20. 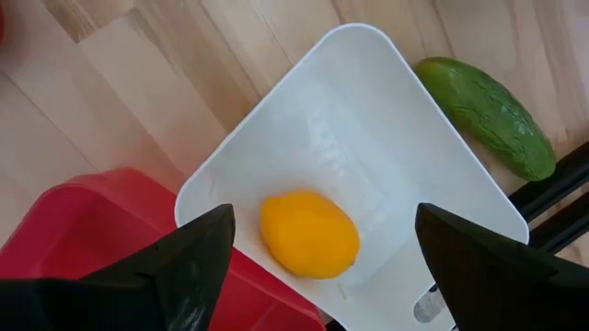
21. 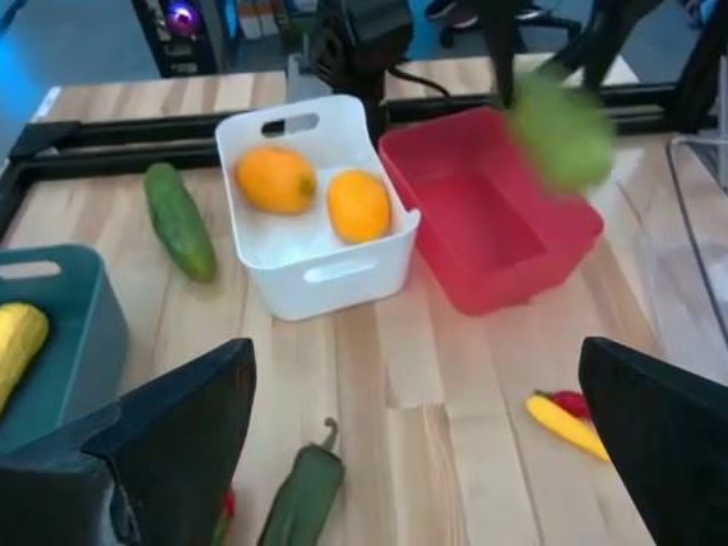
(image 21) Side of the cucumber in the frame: left.
